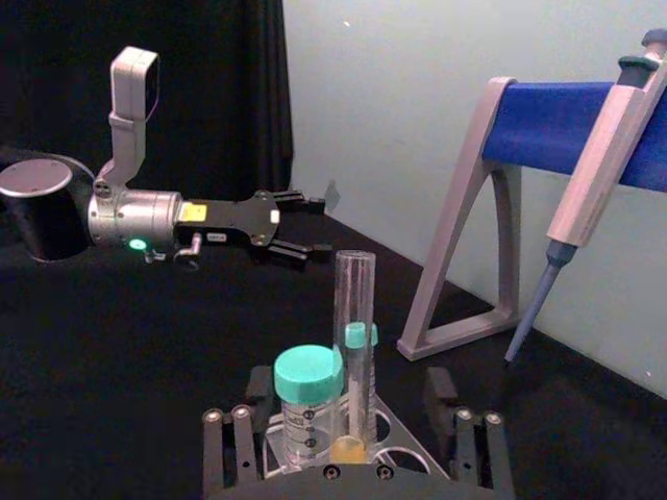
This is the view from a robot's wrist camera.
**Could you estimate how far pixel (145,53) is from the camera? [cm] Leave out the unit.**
30.6

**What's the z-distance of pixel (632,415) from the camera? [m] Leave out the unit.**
0.352

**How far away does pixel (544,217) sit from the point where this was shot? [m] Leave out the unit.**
0.461

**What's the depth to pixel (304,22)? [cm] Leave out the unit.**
85.6

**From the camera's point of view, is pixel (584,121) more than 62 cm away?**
no

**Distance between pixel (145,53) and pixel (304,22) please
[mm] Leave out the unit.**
648

